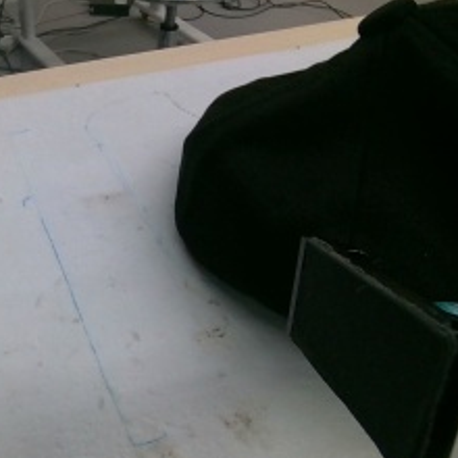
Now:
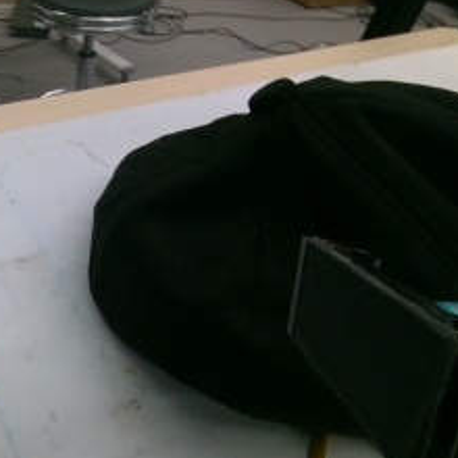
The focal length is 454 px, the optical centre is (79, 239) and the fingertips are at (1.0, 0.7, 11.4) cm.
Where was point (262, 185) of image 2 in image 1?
[369, 109]
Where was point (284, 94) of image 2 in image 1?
[401, 13]
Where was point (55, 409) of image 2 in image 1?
[138, 329]
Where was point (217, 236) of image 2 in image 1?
[315, 162]
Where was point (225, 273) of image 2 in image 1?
[323, 198]
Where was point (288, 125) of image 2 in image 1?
[404, 45]
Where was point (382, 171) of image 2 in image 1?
out of view
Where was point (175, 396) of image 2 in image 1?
[262, 327]
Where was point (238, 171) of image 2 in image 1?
[342, 95]
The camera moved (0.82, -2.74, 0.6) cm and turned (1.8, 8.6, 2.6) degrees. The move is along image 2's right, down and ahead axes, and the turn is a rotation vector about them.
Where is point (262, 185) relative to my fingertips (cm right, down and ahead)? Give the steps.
Same point in image 1: (369, 109)
Lens distortion: small
Without the rotation = (369, 109) rotated by (-1.8, -8.6, -2.6) degrees = (274, 123)
Parallax in y = 123 − 185 = -62 px
Pixels from centre = 123 − 239 = -116 px
Depth = (focal length × move down − pixels from centre × move ahead) / parallax = (454 × (-2.74) − (-116) × 0.6) / (-62) = (-1243.96 − (-69.6)) / (-62) = -1174.36 / (-62) = 18.9 cm
Right of the camera = (x − centre x) × depth / focal length = (262 − 79) × 18.9 / 454 = 7.6 cm
Down from the camera = (y − centre y) × depth / focal length = (185 − 239) × 18.9 / 454 = -2.2 cm
From the fingertips = (right, down, depth) − fingertips = (7.6, -2.2, 18.9) − (1.0, 0.7, 11.4) = (6.6, -2.9, 7.5) cm
Between the fingers? no
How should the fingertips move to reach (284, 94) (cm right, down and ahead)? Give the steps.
Same point in image 1: (401, 13)
Lens distortion: small
Without the rotation = (401, 13) rotated by (-1.8, -8.6, -2.6) degrees = (295, 37)
Parallax in y = 37 − 94 = -57 px
Pixels from centre = 37 − 239 = -202 px
Depth = (focal length × move down − pixels from centre × move ahead) / parallax = (454 × (-2.74) − (-202) × 0.6) / (-57) = (-1243.96 − (-121.2)) / (-57) = -1122.76 / (-57) = 19.7 cm
Right of the camera = (x − centre x) × depth / focal length = (284 − 79) × 19.7 / 454 = 8.9 cm
Down from the camera = (y − centre y) × depth / focal length = (94 − 239) × 19.7 / 454 = -6.3 cm
From the fingertips = (right, down, depth) − fingertips = (8.9, -6.3, 19.7) − (1.0, 0.7, 11.4) = (7.9, -7.0, 8.3) cm
Between the fingers? no
